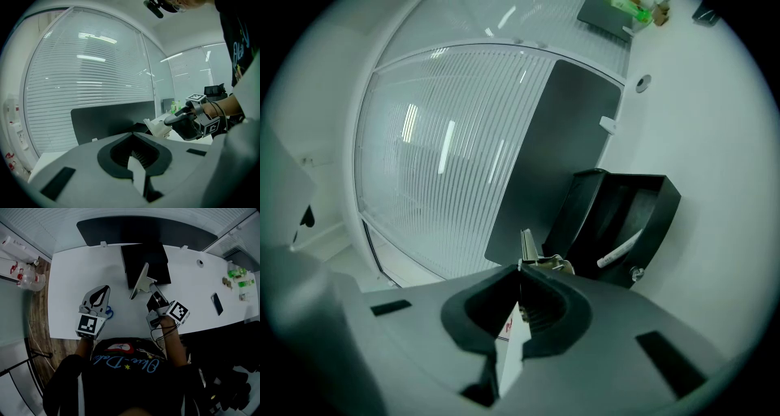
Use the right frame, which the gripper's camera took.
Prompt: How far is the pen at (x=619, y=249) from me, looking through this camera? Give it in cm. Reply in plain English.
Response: The pen at (x=619, y=249) appears at a camera distance of 16.0 centimetres.

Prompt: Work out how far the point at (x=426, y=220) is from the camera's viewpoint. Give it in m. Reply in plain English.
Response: Along the camera's viewing axis, the point at (x=426, y=220) is 0.536 metres out.

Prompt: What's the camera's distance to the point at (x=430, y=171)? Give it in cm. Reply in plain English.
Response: The distance from the camera to the point at (x=430, y=171) is 45.2 centimetres.

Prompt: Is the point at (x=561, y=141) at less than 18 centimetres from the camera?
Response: no

